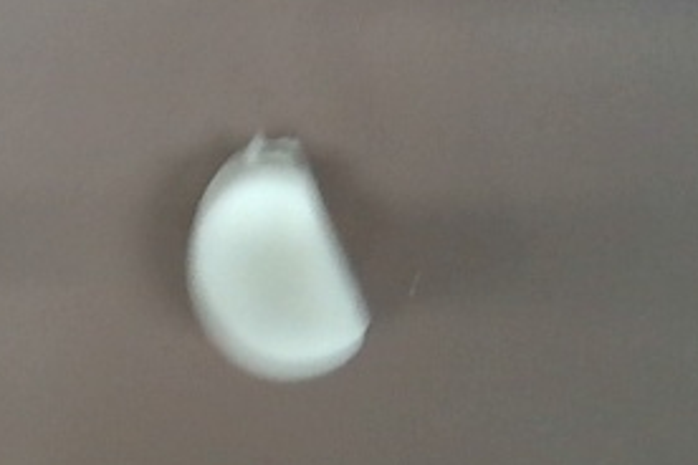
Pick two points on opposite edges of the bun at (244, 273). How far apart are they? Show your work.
True span ≈ 4.6 cm
Edge pixels: (190, 296), (337, 235)
Span in the image = √((337 - 190)² + (296 - 235)²) = 159 px
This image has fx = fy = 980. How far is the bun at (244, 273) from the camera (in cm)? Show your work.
Distance = focal length · true span / span in the image = 980 · 4.6 / 159 = 28.4 cm
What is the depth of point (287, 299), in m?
0.283
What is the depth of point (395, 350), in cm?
32.5
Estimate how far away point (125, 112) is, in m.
0.302
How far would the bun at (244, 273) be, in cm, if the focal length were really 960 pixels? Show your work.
Distance = focal length · true span / span in the image = 960 · 4.6 / 159 = 27.8 cm
